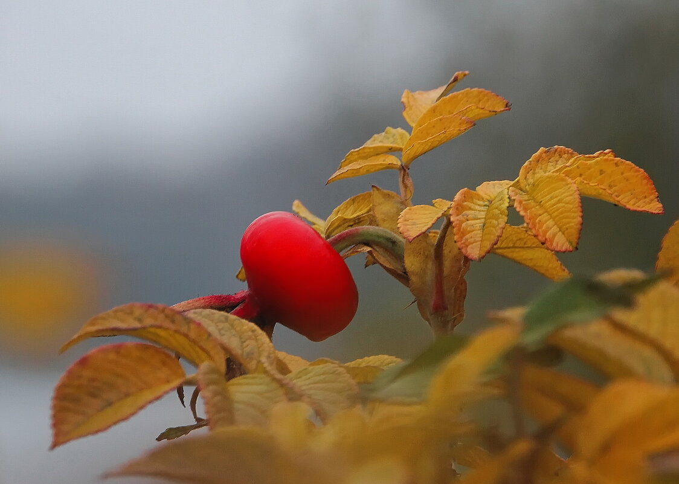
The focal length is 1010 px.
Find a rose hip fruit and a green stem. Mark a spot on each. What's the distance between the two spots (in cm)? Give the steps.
Rose hip fruit: pixel (297, 277), depth ≈ 18.1 cm
Green stem: pixel (370, 240), depth ≈ 18.3 cm
Difference across the image ≈ 1.5 cm
Depth difference = 18.3 - 18.1 = 0.2 cm
Distance = sqrt(difference across the image^2 + depth difference^2) = sqrt(1.5^2 + 0.2^2) = 1.5 cm
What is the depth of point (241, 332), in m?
0.148
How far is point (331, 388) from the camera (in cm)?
13.7
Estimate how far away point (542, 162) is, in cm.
17.3
